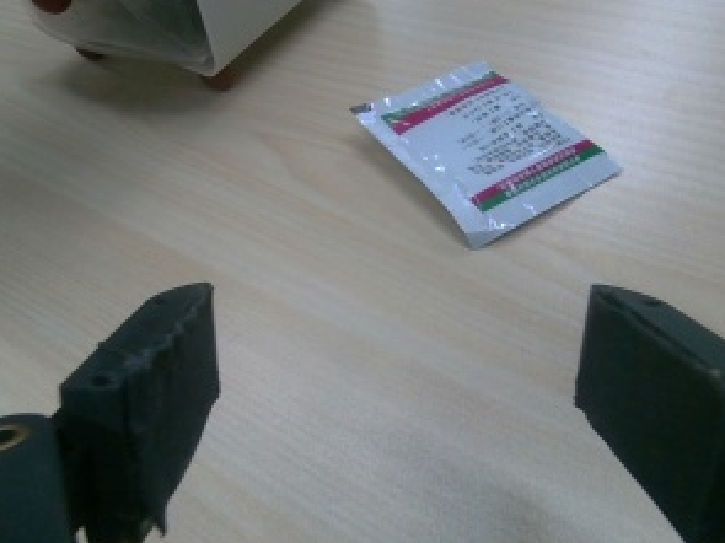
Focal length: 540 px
How far into the scene is the dispenser box seen at <185, 20>, counting from the camera? Reply in plain English.
The dispenser box seen at <185, 20> is at a depth of 0.223 m.
Depth estimate for the surface at <146, 116>, please. Reply in plain English.
The surface at <146, 116> appears at a camera distance of 0.254 m.
Who is nearer to the camera, the surface at <340, 450> or the surface at <352, 165>? Reply in plain English.
Between the surface at <352, 165> and the surface at <340, 450>, the nearer to the camera turns out to be the surface at <340, 450>.
i need the depth for the surface at <681, 138>
Reply in plain English.
Seen from the camera, the surface at <681, 138> lies at a depth of 0.210 m.
